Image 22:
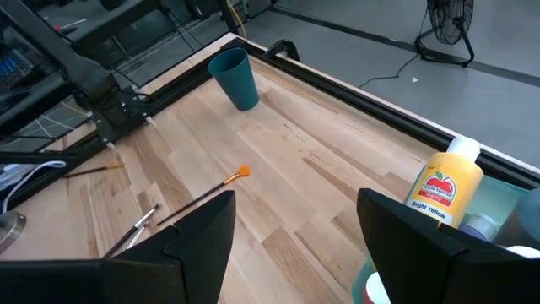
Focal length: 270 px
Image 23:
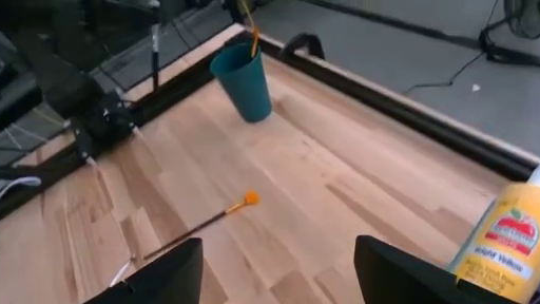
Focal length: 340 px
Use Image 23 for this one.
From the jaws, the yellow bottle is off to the right as seen in the photo.
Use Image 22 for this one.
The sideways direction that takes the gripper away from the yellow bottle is left.
